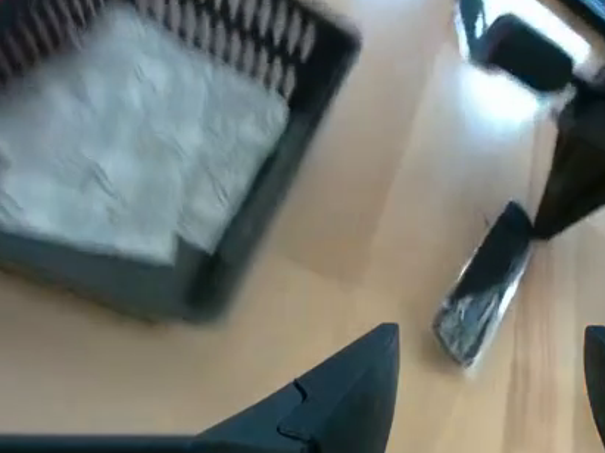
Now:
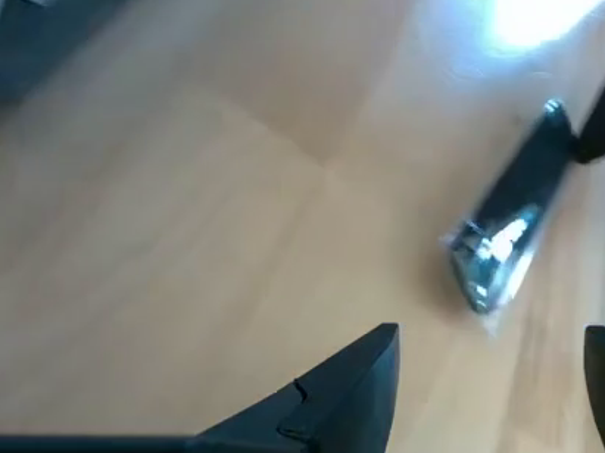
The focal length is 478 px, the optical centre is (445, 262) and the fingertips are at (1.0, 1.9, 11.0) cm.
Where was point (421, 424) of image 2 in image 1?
out of view
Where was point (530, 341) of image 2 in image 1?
[517, 381]
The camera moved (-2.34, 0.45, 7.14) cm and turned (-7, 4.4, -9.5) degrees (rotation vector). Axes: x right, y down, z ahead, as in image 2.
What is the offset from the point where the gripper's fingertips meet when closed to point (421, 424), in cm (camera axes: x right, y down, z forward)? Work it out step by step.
In image 1: out of view, so can't triangulate
Depth ≈ 14.4 cm
Right of the camera = (x - centre x) * depth / focal length = (421 - 445) * 14.4 / 478 = -0.7 cm
Down from the camera = (y - centre y) * depth / focal length = (424 - 262) * 14.4 / 478 = 4.9 cm
Offset = (right, down, depth) - fingertips = (-0.7, 4.9, 14.4) - (1.0, 1.9, 11.0) = (-1.7, 3.0, 3.4) cm
Would closing now pinch that exact spot? no
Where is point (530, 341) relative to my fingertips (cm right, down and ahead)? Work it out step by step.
In image 1: (517, 381)
Lens distortion: small
With the camera's turn undone = (517, 381) rotated by (7, -4.4, 9.5) degrees = (464, 327)
Parallax in x = 464 - 530 = -66 px
Pixels from centre = 464 - 445 = 19 px
Depth = (focal length * move right - pixels from centre * move ahead) / parallax = (478 * (-2.34) - 19 * 7.14) / (-66) = (-1118.52 - 135.66) / (-66) = -1254.18 / (-66) = 19.0 cm
Right of the camera = (x - centre x) * depth / focal length = (530 - 445) * 19.0 / 478 = 3.4 cm
Down from the camera = (y - centre y) * depth / focal length = (341 - 262) * 19.0 / 478 = 3.1 cm
Offset = (right, down, depth) - fingertips = (3.4, 3.1, 19.0) - (1.0, 1.9, 11.0) = (2.4, 1.2, 8.0) cm
Would closing now pinch that exact spot? no
